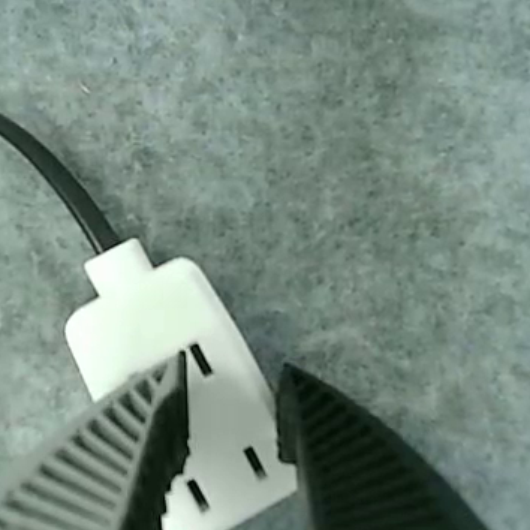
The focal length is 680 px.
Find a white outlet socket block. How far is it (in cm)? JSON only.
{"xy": [156, 313], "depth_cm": 13.0}
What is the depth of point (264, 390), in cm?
13.0
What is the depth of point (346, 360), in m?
0.147
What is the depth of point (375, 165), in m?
0.147
